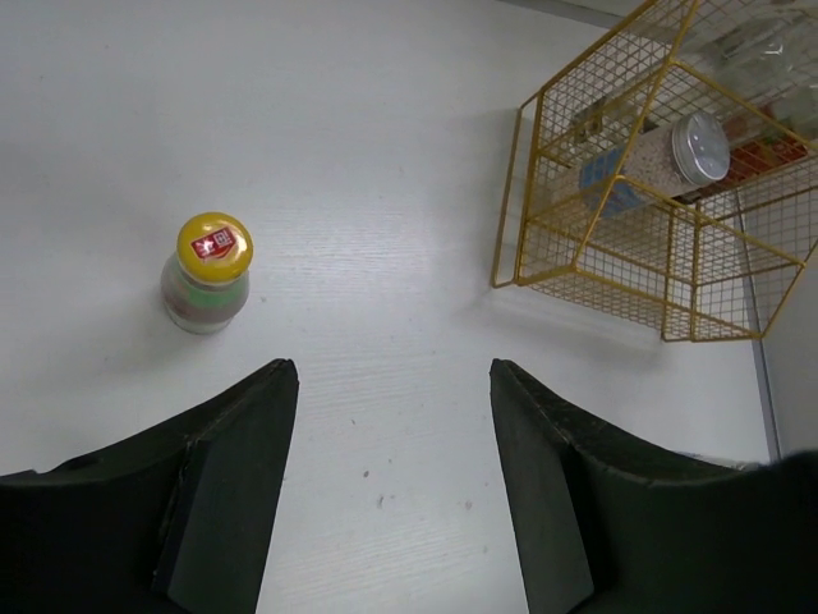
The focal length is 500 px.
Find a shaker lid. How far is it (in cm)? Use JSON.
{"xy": [699, 140], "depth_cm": 38.8}
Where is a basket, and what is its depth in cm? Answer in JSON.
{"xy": [699, 267], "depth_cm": 64.4}
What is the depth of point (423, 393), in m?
0.47
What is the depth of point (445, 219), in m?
0.50
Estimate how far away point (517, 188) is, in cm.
54.2
